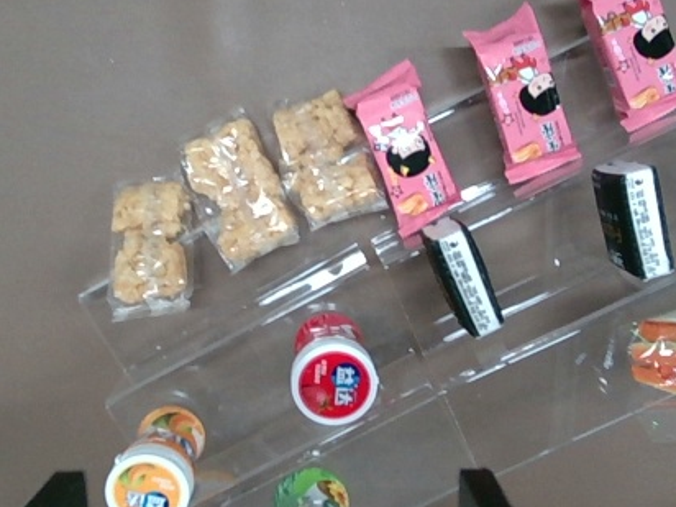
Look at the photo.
the surface at (7,132) range from camera = 53 cm
larger camera distance the surface at (278,332) or the surface at (663,74) = the surface at (278,332)
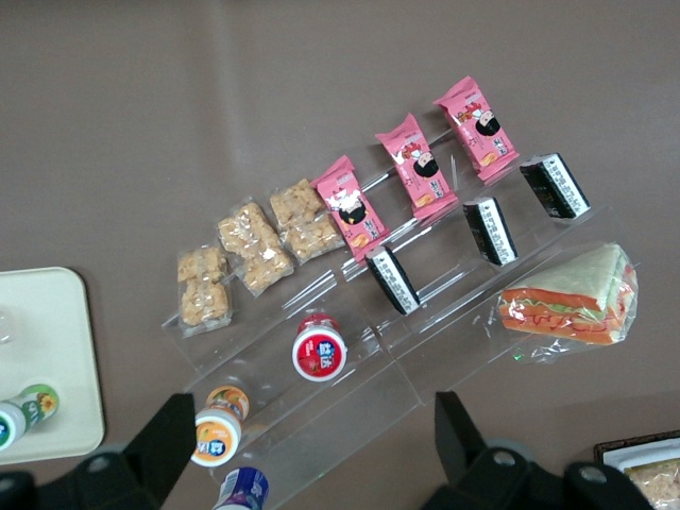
the surface at (453,459) range from camera = 11 cm
